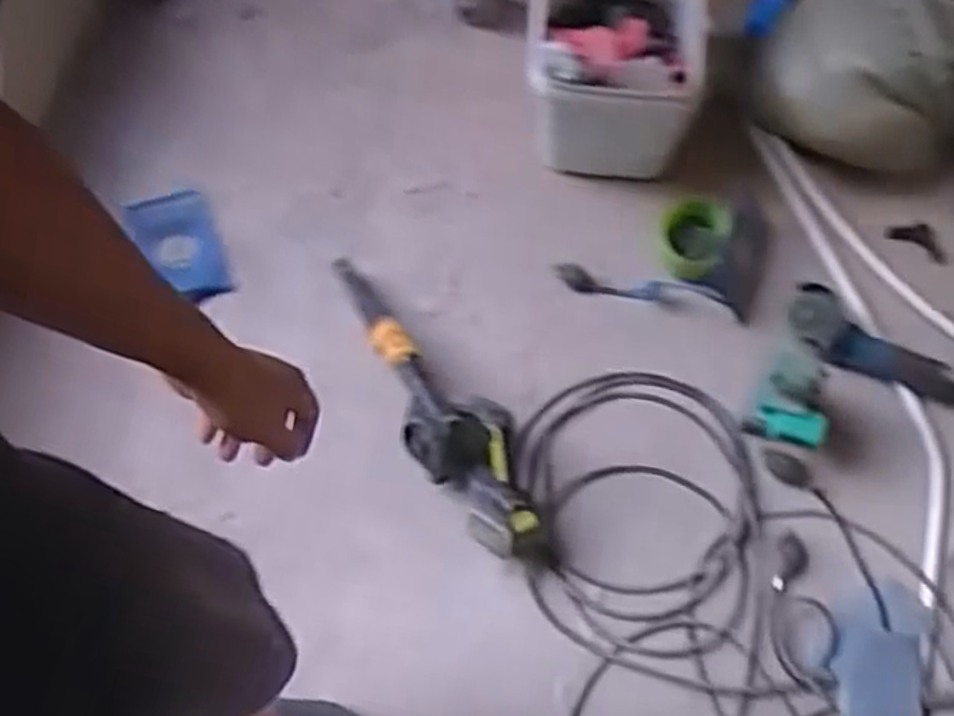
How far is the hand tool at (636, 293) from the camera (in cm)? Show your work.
Edge pixels: (554, 274), (731, 303)
Physical span across the line of sight ~ 31.5 cm
Span in the image = sqrt((731 - 554)**2 + (303 - 274)**2) = 179 px
Focal length ~ 990 px
Distance = focal length * physical span / span in the image = 990 * 31.5 / 179 = 174.2 cm
